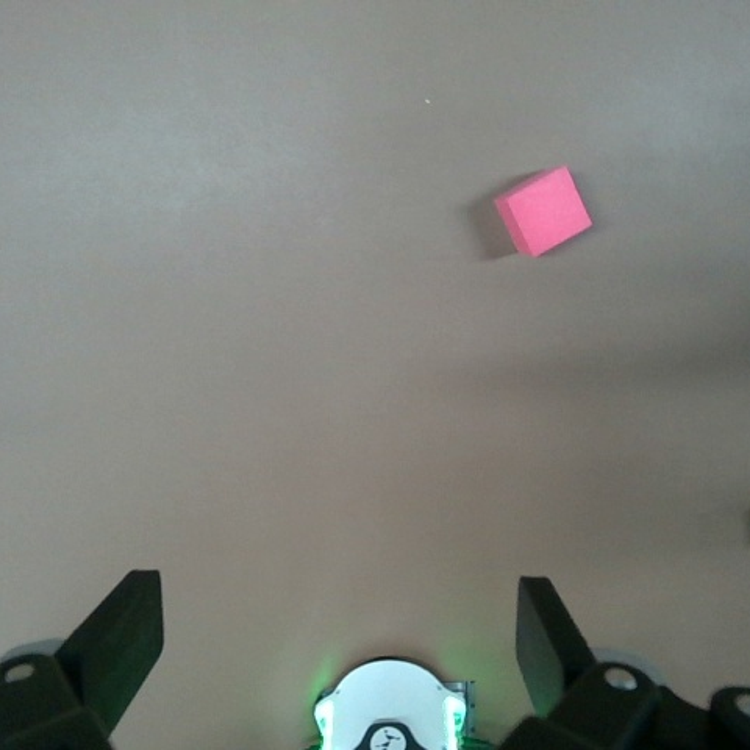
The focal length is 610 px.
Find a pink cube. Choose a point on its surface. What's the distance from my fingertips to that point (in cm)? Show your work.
Where the fingertips would meet: at (340, 610), depth ≈ 16.4 cm
Pink cube: at (541, 210), depth ≈ 54.0 cm
Forward = object depth − fingertip depth = 54.0 − 16.4 = 37.6 cm
Right of the fingertips ≈ 15.6 cm
Down from the fingertips ≈ -21.6 cm
Distance = √(forward² + right² + down²) = √(37.6² + 15.6² + (-21.6)²) = 46.1 cm
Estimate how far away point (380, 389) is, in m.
0.649
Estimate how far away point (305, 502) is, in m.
0.687
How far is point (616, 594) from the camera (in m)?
0.719
